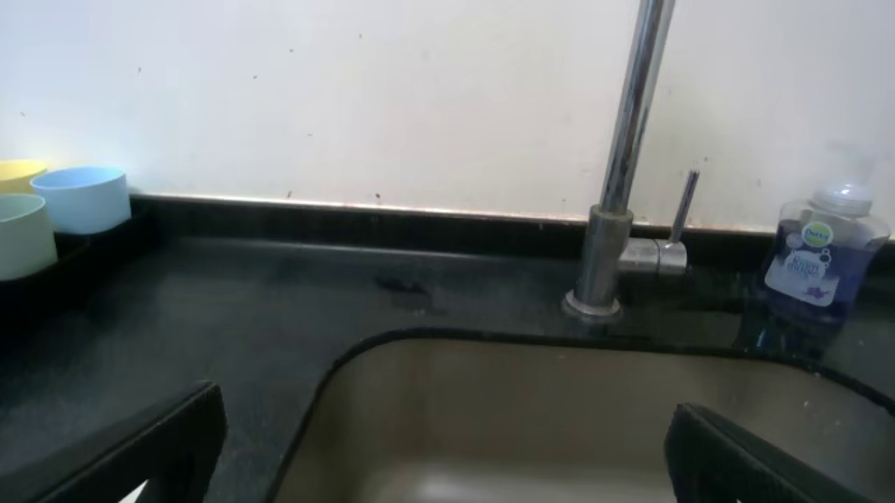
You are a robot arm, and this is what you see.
Compute the distance between the fingertips and the faucet located at (624, 166).
[1] 32.9 centimetres
[2] 7.8 centimetres
[3] 3.8 centimetres
[4] 16.0 centimetres
[1]
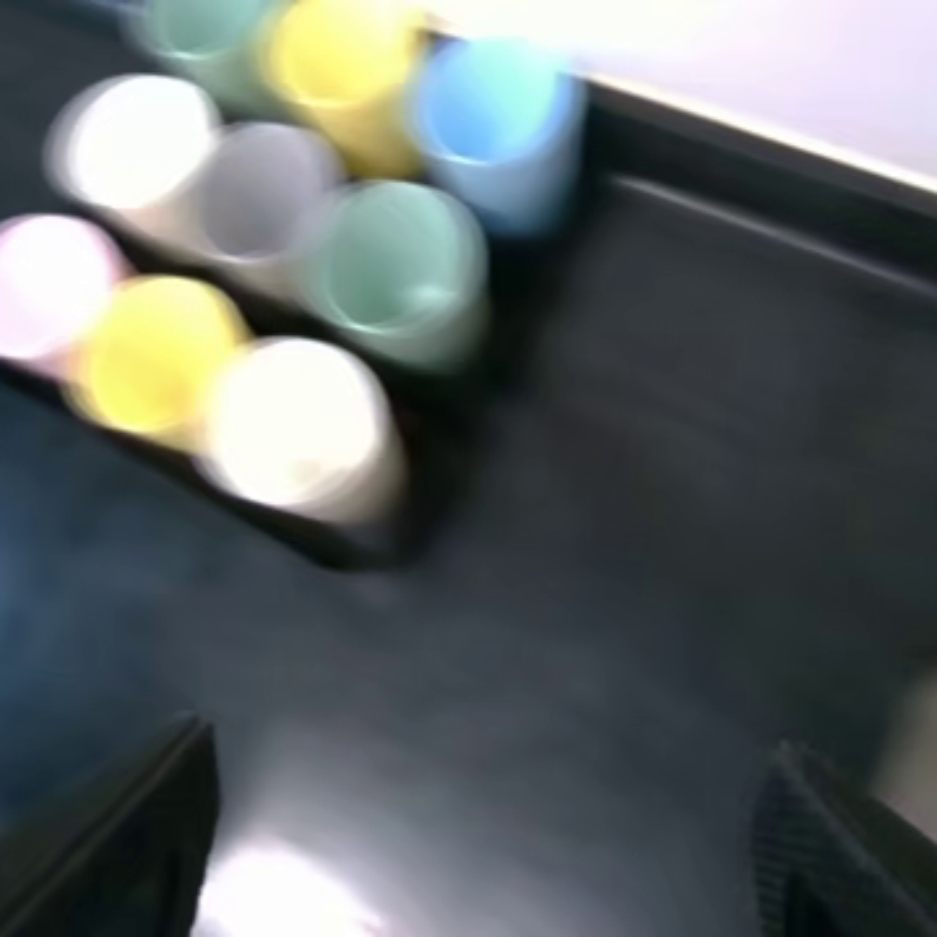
Compute the distance between the fingertips and the tray located at (357, 542).
[1] 56.1 centimetres
[2] 32.8 centimetres
[3] 19.2 centimetres
[2]
